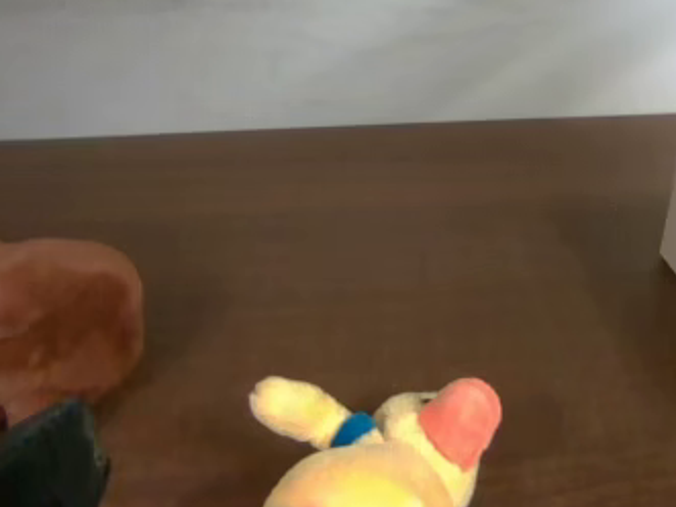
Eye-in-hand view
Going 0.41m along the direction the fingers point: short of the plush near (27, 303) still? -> nope
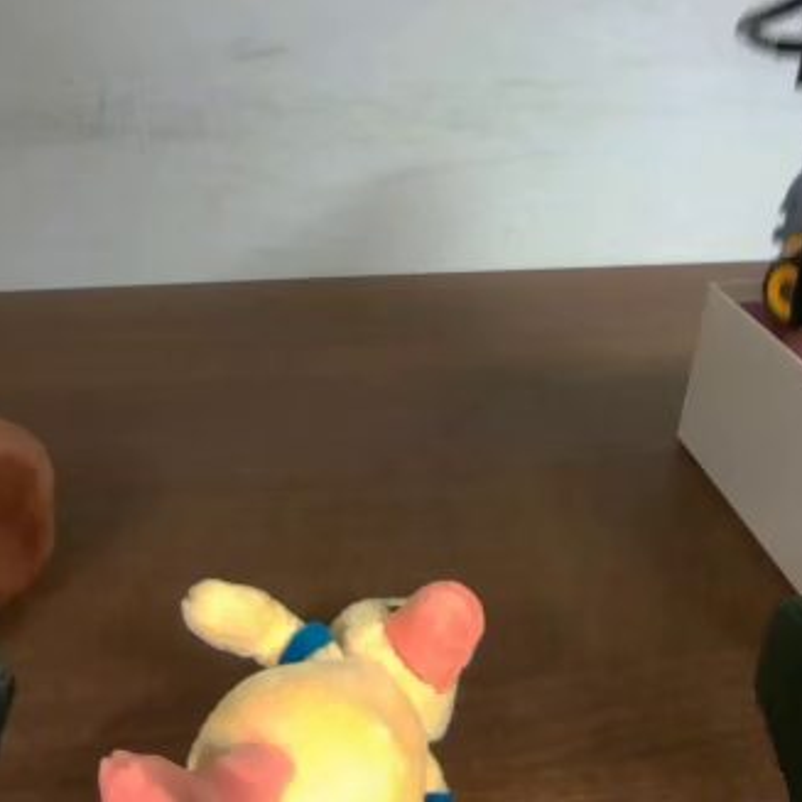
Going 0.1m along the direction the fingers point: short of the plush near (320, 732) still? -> nope
